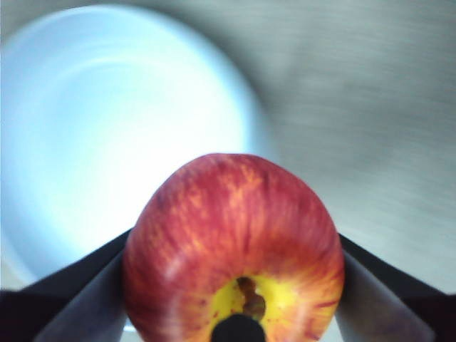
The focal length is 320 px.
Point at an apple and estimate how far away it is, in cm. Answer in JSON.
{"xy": [233, 238], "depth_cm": 8.2}
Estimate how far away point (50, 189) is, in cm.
23.8
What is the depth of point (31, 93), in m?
0.228
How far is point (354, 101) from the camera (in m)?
0.185
